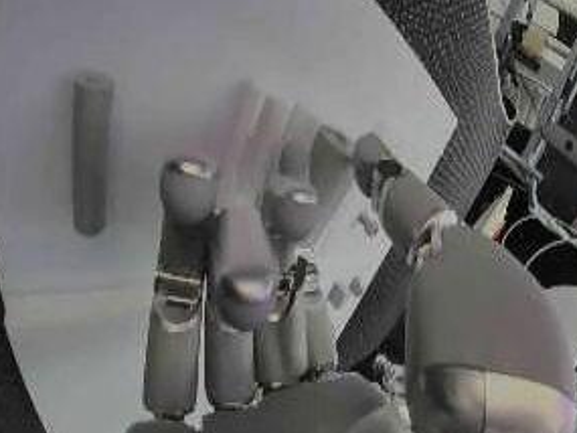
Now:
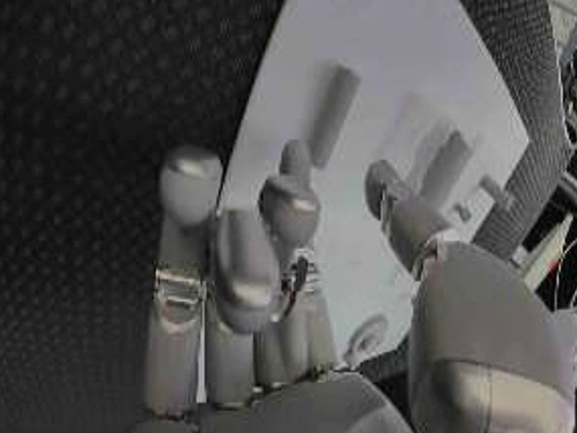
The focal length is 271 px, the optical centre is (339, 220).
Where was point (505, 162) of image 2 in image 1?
[428, 152]
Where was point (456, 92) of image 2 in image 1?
[335, 74]
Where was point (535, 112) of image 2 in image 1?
[465, 90]
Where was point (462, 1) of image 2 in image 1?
out of view
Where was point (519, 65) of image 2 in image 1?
[438, 31]
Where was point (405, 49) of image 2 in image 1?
[223, 23]
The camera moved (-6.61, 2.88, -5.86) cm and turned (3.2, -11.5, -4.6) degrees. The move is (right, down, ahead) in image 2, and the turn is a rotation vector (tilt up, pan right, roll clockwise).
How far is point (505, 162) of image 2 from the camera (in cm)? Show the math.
Match in image 1: (428, 152)
Lens distortion: too large to triangulate
Estimated depth ≈ 32.8 cm
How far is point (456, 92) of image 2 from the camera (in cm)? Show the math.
Match in image 1: (335, 74)
Lens distortion: too large to triangulate
Estimated depth ≈ 20.7 cm
